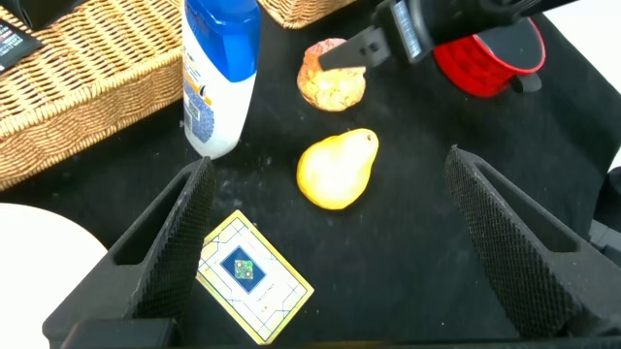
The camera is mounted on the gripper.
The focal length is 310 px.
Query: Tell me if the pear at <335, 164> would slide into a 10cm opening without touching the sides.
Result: yes
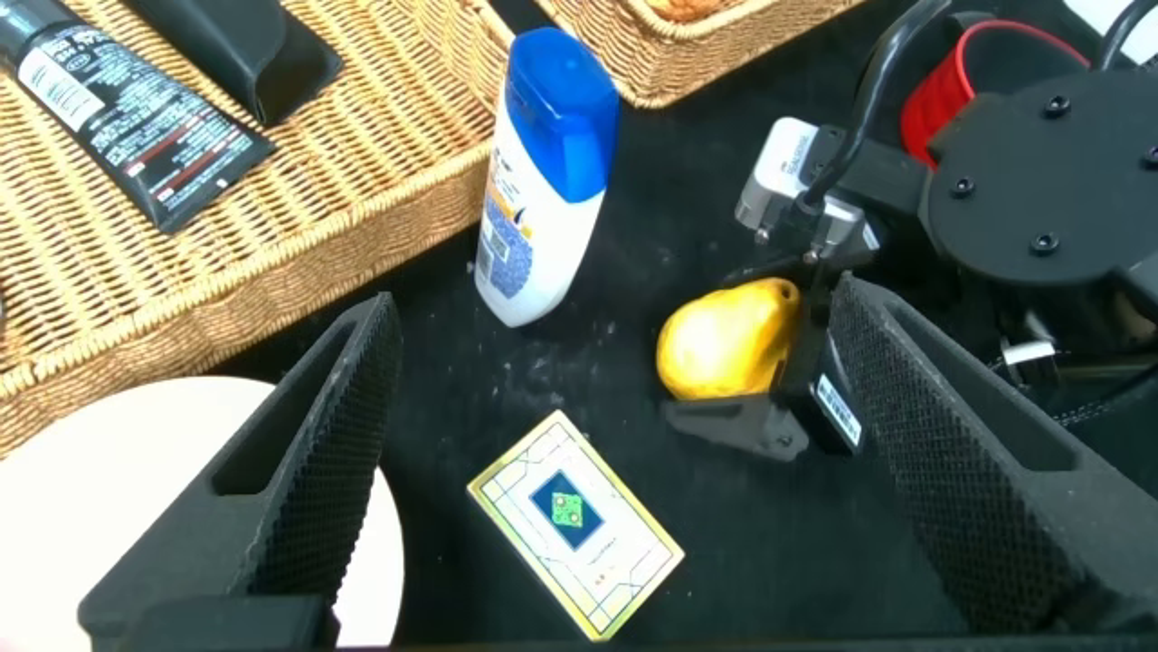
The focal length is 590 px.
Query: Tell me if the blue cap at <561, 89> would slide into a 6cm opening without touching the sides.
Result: yes
